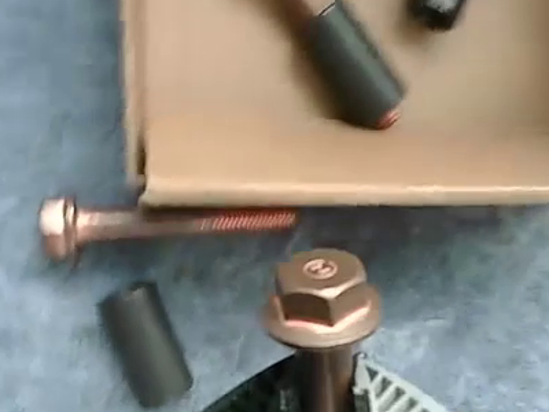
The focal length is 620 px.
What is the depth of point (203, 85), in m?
0.191
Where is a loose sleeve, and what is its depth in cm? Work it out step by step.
Pixel: (146, 344)
Edges: (121, 289), (169, 402)
Apparent size = sqrt((169 - 121)**2 + (402 - 289)**2) = 123 px
True size ~ 3.6 cm
Distance = focal length * true size / apparent size = 620 * 3.6 / 123 = 18.1 cm
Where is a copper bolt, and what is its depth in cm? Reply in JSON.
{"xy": [323, 315], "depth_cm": 10.5}
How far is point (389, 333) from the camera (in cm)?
21.9
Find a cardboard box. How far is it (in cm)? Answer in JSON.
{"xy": [404, 175], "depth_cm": 16.6}
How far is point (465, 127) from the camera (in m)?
0.218
